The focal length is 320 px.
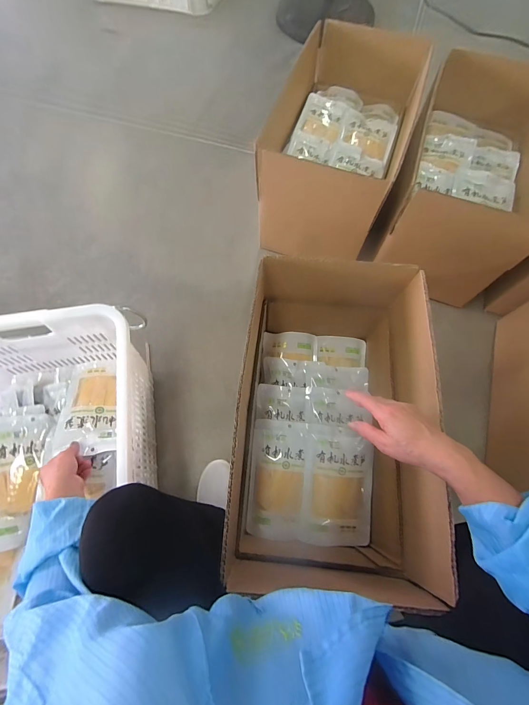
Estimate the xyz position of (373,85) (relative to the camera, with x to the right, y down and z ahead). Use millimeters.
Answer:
(344, -847, 1011)

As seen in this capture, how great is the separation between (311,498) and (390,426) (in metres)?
0.372

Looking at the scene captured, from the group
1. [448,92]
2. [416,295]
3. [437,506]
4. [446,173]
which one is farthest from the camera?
[448,92]

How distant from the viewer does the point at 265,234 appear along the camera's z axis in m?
0.950

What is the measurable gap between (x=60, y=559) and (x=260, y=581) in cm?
29.6

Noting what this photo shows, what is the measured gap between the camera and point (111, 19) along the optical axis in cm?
150.6

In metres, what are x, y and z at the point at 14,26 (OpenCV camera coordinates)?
(-1.128, -1.469, 1.439)

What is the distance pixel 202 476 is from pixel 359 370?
47.8 centimetres

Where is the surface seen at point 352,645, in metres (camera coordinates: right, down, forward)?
(0.058, 0.191, 0.208)

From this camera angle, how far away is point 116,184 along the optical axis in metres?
1.100

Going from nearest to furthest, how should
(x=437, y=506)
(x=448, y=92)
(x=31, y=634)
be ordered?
(x=31, y=634)
(x=437, y=506)
(x=448, y=92)

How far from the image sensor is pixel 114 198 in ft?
3.535

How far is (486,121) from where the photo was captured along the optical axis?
0.990 meters

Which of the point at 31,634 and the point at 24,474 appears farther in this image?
the point at 24,474

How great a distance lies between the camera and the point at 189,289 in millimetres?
975

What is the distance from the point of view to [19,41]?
1410 millimetres

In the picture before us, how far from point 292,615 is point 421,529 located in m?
0.326

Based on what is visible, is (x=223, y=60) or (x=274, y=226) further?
(x=223, y=60)

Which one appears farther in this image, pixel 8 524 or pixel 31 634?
pixel 8 524

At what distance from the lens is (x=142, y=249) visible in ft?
3.355

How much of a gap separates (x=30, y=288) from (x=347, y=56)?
1188 millimetres

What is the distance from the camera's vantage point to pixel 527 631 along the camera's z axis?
1.182ft

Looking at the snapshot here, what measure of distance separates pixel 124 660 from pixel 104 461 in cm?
49.1
